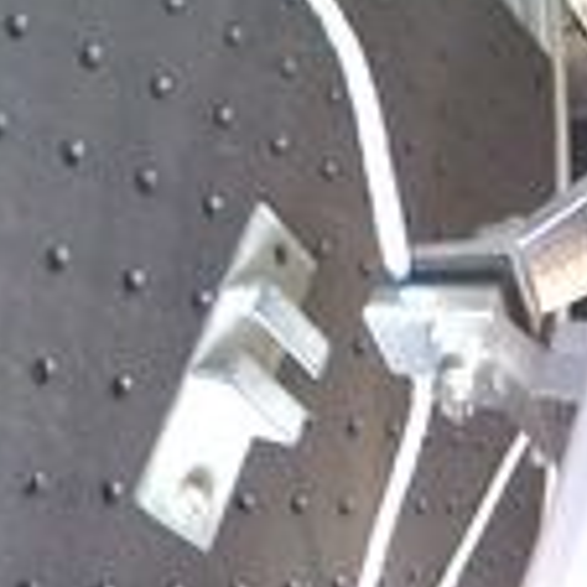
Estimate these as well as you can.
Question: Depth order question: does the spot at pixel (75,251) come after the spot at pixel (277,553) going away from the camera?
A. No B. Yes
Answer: A

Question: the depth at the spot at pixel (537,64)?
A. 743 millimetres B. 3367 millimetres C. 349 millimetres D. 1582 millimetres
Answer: C

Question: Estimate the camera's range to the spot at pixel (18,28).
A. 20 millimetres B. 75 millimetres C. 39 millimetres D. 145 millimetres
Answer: D

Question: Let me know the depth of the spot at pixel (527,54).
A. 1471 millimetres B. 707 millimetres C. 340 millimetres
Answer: C

